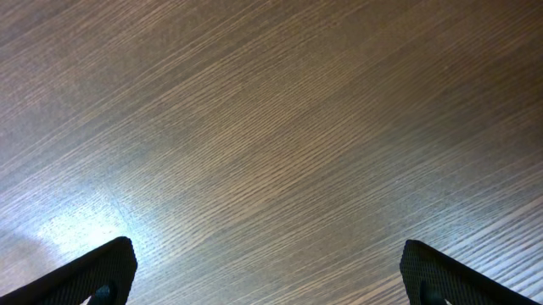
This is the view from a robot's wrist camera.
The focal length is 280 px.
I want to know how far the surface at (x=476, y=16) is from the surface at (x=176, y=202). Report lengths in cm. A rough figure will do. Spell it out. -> Thirty-two centimetres
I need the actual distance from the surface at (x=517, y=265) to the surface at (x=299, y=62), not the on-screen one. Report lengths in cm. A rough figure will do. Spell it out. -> Twenty-six centimetres
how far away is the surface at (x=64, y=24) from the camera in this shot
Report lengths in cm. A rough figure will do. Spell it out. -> Twenty-seven centimetres
